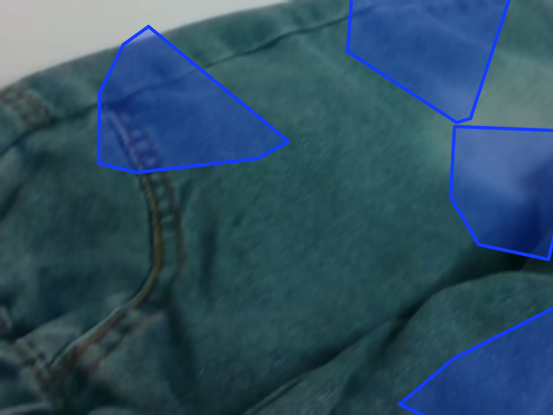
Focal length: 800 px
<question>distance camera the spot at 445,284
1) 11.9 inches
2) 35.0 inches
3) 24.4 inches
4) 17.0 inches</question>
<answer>1</answer>
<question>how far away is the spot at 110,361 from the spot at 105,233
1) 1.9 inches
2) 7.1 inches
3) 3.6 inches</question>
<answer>1</answer>
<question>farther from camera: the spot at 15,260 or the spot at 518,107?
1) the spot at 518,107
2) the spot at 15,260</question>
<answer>1</answer>
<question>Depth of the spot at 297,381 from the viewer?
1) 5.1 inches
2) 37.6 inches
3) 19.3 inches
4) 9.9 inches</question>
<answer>4</answer>
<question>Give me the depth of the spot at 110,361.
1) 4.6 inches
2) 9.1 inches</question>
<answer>2</answer>
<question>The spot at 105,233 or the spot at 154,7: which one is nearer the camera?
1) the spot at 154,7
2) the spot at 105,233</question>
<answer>2</answer>
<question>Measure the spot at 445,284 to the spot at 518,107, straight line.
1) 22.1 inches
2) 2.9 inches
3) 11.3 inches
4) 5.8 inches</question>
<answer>4</answer>
